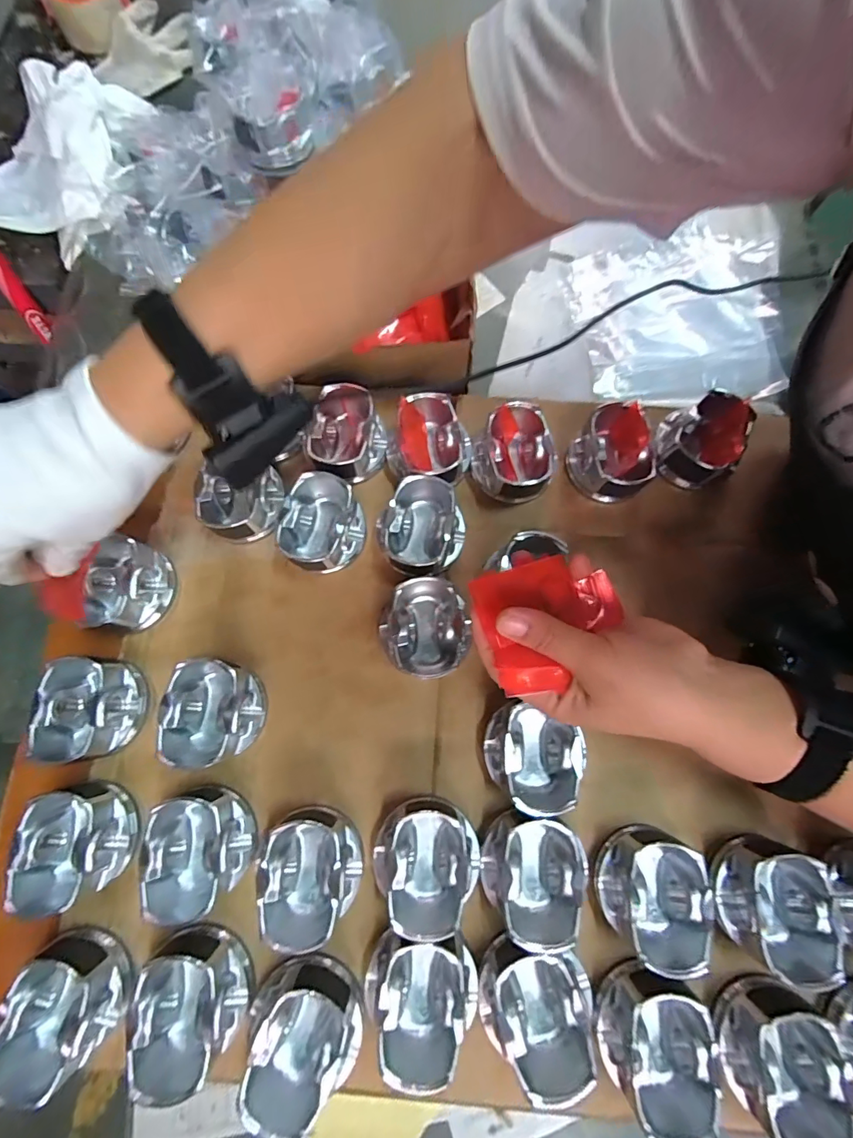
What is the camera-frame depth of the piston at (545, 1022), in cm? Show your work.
Edge pixels: (532, 953), (543, 1110)
Actual size across the view ≈ 9.8 cm
Apparent size = √((543 - 532)² + (1110 - 953)²) = 157 px
Focal length ≈ 460 px
Depth = focal length × actual size / apparent size = 460 × 9.8 / 157 = 28.7 cm
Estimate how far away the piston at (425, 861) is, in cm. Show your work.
Edge pixels: (425, 797), (425, 943)
Actual size across the view ≈ 9.7 cm
Apparent size = 943 - 797 = 146 px
Depth = focal length × actual size / apparent size = 460 × 9.7 / 146 = 30.6 cm
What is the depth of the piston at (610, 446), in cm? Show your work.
Edge pixels: (610, 403), (610, 503)
Actual size across the view ≈ 8.3 cm
Apparent size = 503 - 403 = 100 px
Depth = focal length × actual size / apparent size = 460 × 8.3 / 100 = 38.2 cm
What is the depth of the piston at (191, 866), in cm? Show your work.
Edge pixels: (197, 787), (196, 922)
Actual size across the view ≈ 9.1 cm
Apparent size = √((197 - 196)² + (922 - 787)²) = 135 px
Depth = focal length × actual size / apparent size = 460 × 9.1 / 135 = 31.0 cm
